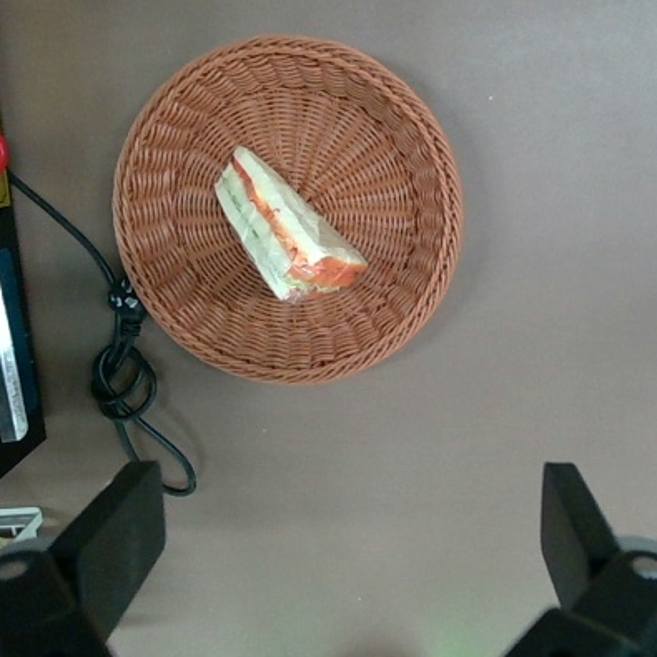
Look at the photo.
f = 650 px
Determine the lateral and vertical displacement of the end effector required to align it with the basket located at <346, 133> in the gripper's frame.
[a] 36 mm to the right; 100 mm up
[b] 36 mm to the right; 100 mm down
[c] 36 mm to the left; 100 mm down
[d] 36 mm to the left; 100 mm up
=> [d] 36 mm to the left; 100 mm up
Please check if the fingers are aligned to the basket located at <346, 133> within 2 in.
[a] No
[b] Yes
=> [a] No
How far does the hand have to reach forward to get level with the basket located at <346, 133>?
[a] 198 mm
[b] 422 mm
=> [b] 422 mm
